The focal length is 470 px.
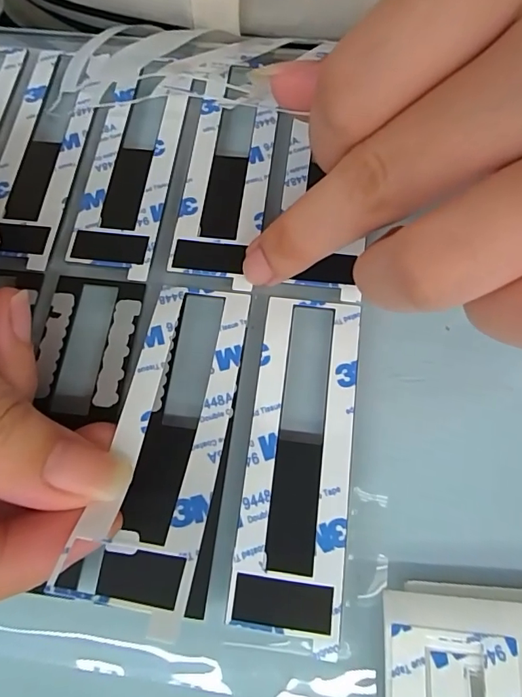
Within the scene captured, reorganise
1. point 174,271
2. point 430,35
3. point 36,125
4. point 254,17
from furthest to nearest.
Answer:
1. point 254,17
2. point 36,125
3. point 174,271
4. point 430,35

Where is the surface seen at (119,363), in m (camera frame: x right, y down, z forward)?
(-0.041, 0.004, 0.136)

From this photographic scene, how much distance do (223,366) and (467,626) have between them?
86 millimetres

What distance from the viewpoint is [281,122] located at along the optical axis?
0.16 meters

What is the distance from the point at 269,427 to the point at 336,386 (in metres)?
0.02

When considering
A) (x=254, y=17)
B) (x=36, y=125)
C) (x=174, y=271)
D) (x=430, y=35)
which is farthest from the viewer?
(x=254, y=17)

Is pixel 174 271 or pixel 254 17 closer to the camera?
pixel 174 271

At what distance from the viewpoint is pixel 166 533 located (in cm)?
10.2

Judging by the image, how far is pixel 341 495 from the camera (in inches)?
4.79

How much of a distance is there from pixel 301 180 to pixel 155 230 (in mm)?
50

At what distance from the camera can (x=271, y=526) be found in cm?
12.0

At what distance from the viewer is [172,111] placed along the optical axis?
16.5 centimetres

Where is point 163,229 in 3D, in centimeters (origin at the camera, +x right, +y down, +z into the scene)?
(-3.1, -3.8, 15.0)

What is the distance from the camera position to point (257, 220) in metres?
0.15

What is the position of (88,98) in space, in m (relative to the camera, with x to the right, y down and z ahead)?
(-0.062, -0.090, 0.169)

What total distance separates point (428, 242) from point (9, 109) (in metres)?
0.17

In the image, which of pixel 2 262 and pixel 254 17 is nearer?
pixel 2 262

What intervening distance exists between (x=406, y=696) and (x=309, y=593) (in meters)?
0.03

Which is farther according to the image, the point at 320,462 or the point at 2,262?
the point at 2,262

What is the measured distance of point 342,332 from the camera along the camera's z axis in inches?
5.37

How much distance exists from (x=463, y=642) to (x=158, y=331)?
0.352 ft

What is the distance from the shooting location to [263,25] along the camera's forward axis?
203 mm

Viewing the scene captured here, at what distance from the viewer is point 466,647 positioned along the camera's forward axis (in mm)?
105
